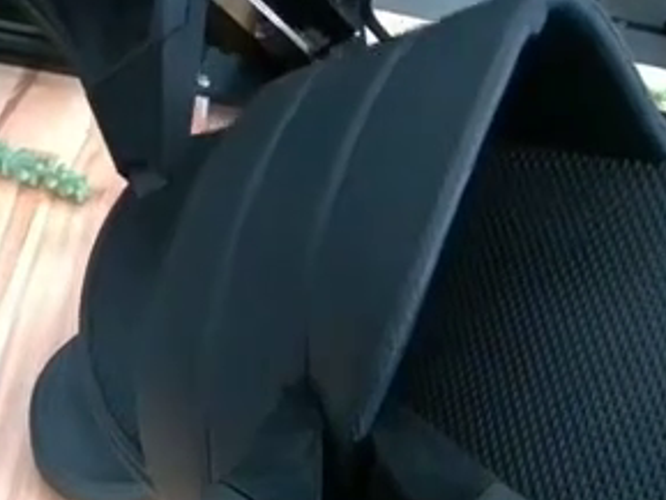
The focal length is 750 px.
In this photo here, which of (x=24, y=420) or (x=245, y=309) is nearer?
(x=245, y=309)

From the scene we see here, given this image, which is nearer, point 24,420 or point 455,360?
point 455,360

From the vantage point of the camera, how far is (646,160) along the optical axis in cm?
15.2

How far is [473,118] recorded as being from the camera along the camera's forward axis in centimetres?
10.5

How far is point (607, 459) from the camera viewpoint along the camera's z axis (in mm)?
125

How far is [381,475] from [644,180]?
0.097 meters

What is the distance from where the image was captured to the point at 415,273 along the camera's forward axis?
96 millimetres

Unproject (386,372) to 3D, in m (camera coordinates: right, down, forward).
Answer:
(0.006, 0.015, 0.092)

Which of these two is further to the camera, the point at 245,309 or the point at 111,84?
the point at 111,84

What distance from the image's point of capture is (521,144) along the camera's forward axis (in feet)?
0.515

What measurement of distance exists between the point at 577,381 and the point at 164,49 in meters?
0.103

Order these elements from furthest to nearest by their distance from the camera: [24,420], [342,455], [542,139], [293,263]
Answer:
[24,420]
[542,139]
[293,263]
[342,455]

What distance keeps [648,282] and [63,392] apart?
24.5 centimetres

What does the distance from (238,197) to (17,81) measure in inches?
16.75

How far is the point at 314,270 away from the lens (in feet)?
0.357

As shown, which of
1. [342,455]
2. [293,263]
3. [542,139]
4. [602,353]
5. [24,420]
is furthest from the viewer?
[24,420]

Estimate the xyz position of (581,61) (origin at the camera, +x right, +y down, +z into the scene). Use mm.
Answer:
(44, -34, 140)

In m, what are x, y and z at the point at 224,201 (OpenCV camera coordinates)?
(-0.020, -0.009, 0.135)

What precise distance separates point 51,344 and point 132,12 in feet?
0.785

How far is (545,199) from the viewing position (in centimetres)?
15.2

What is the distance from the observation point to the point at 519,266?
0.479 feet

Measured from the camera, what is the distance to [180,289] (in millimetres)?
137
